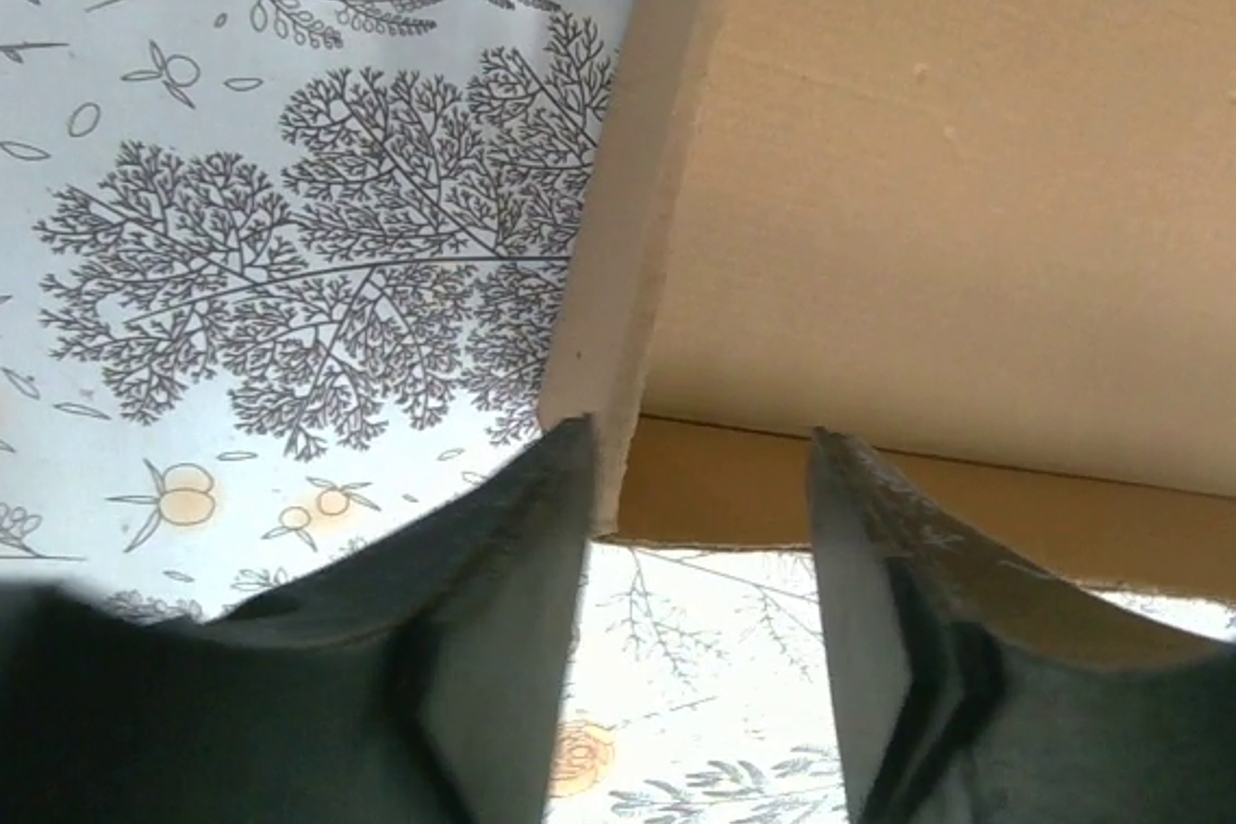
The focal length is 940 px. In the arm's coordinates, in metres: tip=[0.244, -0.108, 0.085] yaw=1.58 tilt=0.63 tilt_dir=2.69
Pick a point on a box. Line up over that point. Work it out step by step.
Box: at (1111, 151)
Where the gripper would land: (602, 318)
Gap right in the picture ≈ 0.134 m
Gap up in the picture ≈ 0.034 m
Picture right, in the arm's axes = (cos(yaw), sin(yaw)) = (cos(1.58), sin(1.58)) = (-0.009, 1.000)
Picture up, in the arm's axes = (-sin(yaw), cos(yaw)) = (-1.000, -0.009)
Move = gap right × picture right + gap up × picture up = 0.134 × (-0.009, 1.000) + 0.034 × (-1.000, -0.009) = (-0.035, 0.134) m
Goal = tip + move = (0.244, -0.108) + (-0.035, 0.134) = (0.209, 0.026) m
Length of the move = √((-0.035)² + 0.134²) = 0.138 m
Lined up already (within 0.02 m)? 0.138 ≥ 0.02, so no
